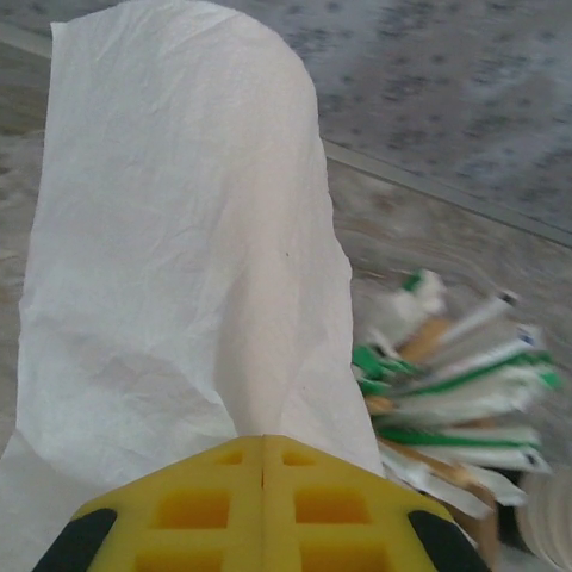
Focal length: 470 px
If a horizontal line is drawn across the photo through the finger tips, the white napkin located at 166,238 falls above it.
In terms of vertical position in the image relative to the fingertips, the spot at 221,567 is further down.
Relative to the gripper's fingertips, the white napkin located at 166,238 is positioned 2 centimeters to the left, 3 centimeters up and 3 centimeters forward.
